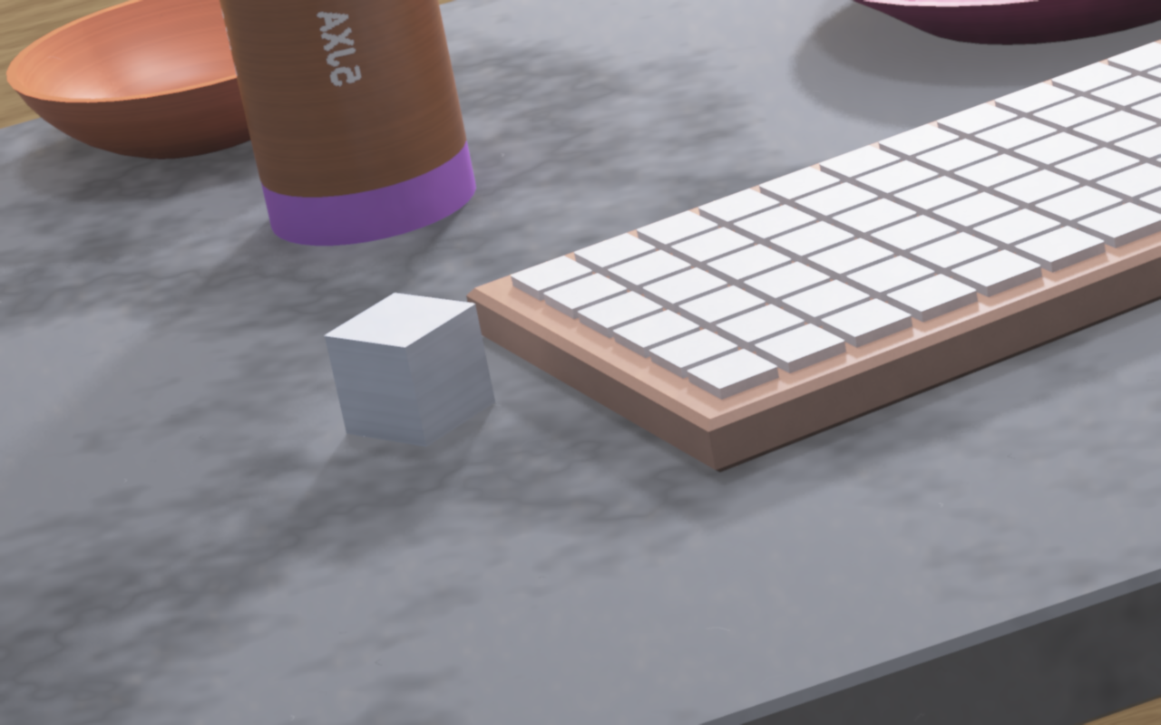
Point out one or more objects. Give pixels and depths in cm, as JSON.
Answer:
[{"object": "bowl", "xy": [138, 65], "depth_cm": 126.0}]

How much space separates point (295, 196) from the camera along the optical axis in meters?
1.11

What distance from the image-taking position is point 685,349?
94.5cm

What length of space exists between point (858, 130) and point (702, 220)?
0.11 m

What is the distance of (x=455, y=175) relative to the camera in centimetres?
111.6

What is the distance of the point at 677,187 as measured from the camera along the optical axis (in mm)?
1102

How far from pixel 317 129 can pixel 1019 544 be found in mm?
314

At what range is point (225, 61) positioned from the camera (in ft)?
4.14

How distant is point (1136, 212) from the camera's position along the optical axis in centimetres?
97.4

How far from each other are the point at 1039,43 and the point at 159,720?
422 millimetres

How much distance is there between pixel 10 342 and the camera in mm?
1084

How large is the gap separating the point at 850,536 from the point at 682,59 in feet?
1.19

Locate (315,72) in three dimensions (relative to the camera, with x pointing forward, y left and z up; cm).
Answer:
(108.7, 7.4, 8.1)

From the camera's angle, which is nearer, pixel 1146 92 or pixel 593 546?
pixel 593 546

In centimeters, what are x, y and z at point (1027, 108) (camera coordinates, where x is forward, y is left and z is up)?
(105.9, -12.2, 6.9)

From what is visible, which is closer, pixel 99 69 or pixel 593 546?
pixel 593 546

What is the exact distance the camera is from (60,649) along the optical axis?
0.89m

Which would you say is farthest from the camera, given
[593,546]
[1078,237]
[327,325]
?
[327,325]
